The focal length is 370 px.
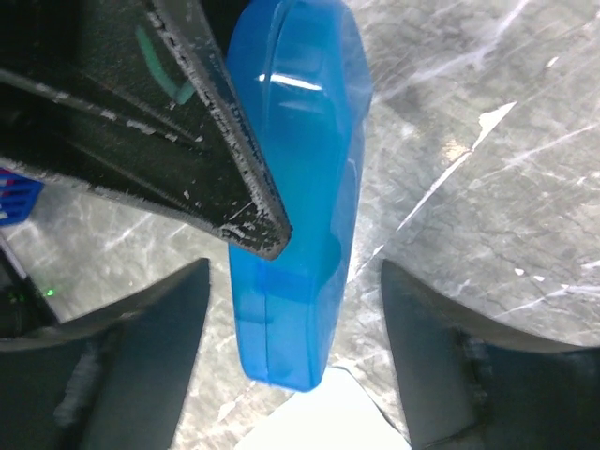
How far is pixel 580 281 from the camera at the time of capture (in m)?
0.203

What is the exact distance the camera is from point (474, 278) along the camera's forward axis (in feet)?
0.740

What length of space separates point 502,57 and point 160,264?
12.11 inches

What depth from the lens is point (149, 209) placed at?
0.333 ft

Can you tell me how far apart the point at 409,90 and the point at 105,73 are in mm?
196

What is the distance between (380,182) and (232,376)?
20.2 cm

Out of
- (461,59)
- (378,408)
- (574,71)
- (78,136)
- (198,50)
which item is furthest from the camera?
(378,408)

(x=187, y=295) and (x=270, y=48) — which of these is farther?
(x=187, y=295)

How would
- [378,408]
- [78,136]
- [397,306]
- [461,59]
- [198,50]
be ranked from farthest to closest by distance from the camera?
[378,408], [461,59], [397,306], [78,136], [198,50]

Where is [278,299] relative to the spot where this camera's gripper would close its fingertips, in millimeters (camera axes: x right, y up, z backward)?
(-5, -10, 14)

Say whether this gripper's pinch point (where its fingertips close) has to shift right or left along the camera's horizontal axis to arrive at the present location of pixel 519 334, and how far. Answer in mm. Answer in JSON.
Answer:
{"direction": "right", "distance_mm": 50}

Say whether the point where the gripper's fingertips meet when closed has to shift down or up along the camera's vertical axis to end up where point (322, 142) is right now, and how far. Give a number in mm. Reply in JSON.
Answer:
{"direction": "up", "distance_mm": 39}

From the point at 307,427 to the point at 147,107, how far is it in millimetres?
271

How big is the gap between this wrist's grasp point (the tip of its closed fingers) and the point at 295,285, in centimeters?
2.2

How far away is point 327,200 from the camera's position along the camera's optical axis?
4.10 inches

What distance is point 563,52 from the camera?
0.655ft

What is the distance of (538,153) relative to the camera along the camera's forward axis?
8.17 inches

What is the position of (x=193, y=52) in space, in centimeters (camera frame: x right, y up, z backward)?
(-2.2, 3.4, -7.2)

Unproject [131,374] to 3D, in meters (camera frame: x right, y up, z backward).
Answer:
(-0.040, -0.035, -0.083)

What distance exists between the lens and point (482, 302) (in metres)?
0.224

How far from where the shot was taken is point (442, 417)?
0.080 meters

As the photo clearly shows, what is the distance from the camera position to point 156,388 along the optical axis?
0.097 meters

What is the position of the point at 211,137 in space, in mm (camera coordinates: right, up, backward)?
(-23, 20, -87)

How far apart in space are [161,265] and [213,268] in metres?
0.060

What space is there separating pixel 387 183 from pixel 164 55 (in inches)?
7.37

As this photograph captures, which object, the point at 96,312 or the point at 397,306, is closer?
the point at 96,312

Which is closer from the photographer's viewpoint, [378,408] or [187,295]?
[187,295]
